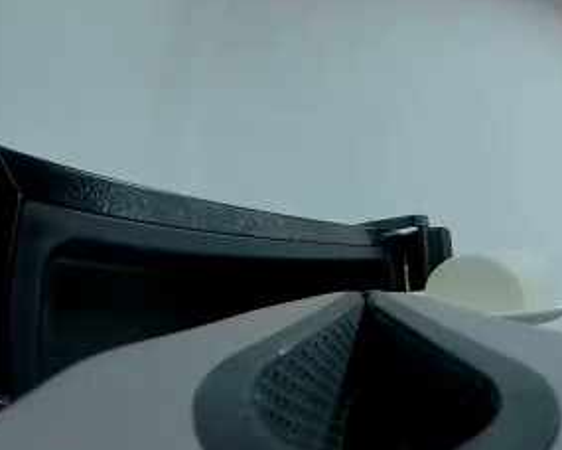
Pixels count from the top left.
Compare the fridge at [131, 249] with the point at [296, 46]: which one is closer to the camera? Tell me briefly. The fridge at [131, 249] sits closer.
Compare the point at [162, 210] with the point at [529, 42]: which one is closer to the camera? Tell me briefly. The point at [162, 210] sits closer.
Compare the point at [188, 176] with the point at [131, 202]: which one is closer to the camera? Tell me briefly. The point at [131, 202] sits closer.
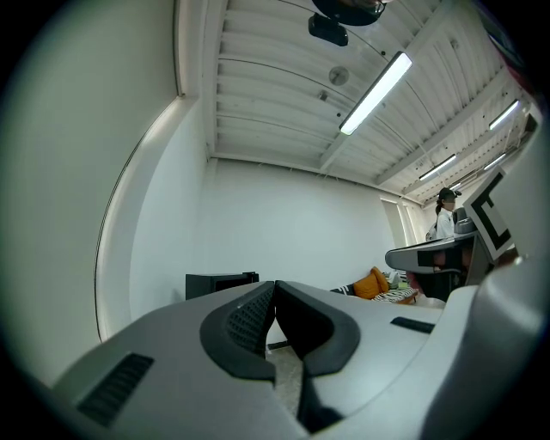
Compare the point at [241, 255] with the fridge at [221, 283]: which one is closer to the camera? Tell me briefly. The fridge at [221, 283] sits closer.
Compare the point at [379, 260] with the point at [385, 291]: which one is closer to the camera? Tell me briefly. The point at [385, 291] sits closer.
Compare the point at [364, 208] with the point at [371, 141]: which one is closer to the camera? Tell me briefly. The point at [371, 141] sits closer.
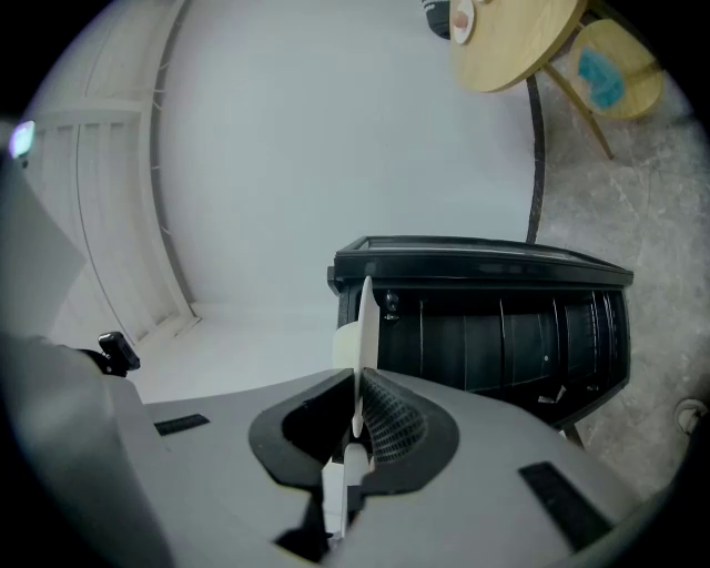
Compare the point at [497, 232] with the point at [475, 382]: which one is closer to the camera? Tell me briefly. The point at [475, 382] sits closer.
Compare the point at [432, 140] with the point at [264, 184]: which one is closer to the camera? Tell me briefly. The point at [432, 140] sits closer.
Compare the point at [301, 190] with the point at [492, 261]: which one is closer to the camera? Tell me briefly. The point at [492, 261] sits closer.
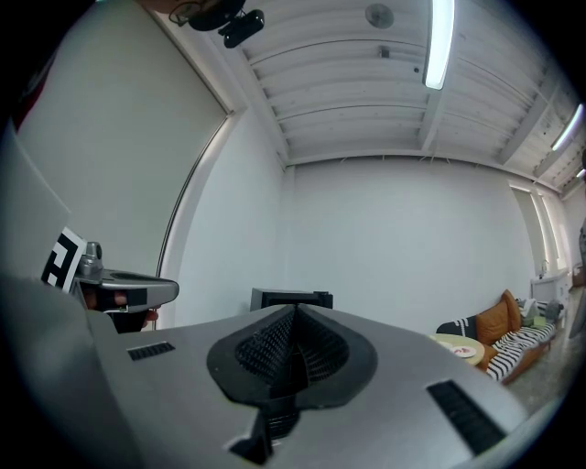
Compare the point at [232, 331] with the black fridge at [289, 299]: which one is closer to the camera? Tell me briefly. The point at [232, 331] sits closer.
Compare the point at [242, 285] with the point at [212, 266]: which one is closer to the camera? Tell me briefly. The point at [212, 266] sits closer.
